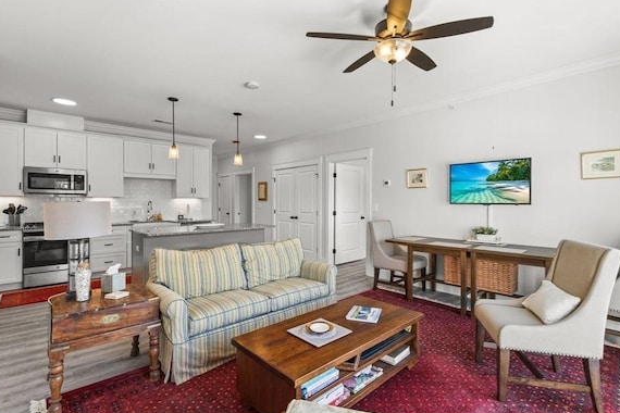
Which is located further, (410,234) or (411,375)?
(410,234)

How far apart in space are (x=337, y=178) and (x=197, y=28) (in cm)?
382

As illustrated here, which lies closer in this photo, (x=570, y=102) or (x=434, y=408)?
(x=434, y=408)

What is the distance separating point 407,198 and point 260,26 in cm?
305

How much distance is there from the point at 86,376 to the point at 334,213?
4.30 meters

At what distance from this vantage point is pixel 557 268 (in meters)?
2.31

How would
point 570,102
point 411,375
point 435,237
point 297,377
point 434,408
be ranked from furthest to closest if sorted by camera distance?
point 435,237
point 570,102
point 411,375
point 434,408
point 297,377

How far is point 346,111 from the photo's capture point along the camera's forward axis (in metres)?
4.66

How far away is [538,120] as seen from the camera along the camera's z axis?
3.33 meters

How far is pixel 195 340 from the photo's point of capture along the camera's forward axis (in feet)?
7.46

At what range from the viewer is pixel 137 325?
217 cm

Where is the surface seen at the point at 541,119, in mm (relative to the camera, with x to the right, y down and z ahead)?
(2515, -953, 3311)

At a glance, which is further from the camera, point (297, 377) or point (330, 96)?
point (330, 96)

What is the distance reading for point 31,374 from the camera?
93.2 inches

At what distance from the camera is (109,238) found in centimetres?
529

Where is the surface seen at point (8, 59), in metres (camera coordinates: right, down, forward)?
(-2.79, -1.37, 3.02)

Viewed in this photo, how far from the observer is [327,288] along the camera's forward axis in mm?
3190

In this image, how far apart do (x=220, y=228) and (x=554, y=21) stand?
3766 mm

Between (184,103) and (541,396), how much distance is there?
474cm

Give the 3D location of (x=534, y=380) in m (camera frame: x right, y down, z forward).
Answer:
(1.39, 1.08, 1.90)

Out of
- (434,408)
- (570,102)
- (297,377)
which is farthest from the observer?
(570,102)

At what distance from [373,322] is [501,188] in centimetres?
251

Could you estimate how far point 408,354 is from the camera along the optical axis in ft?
7.47
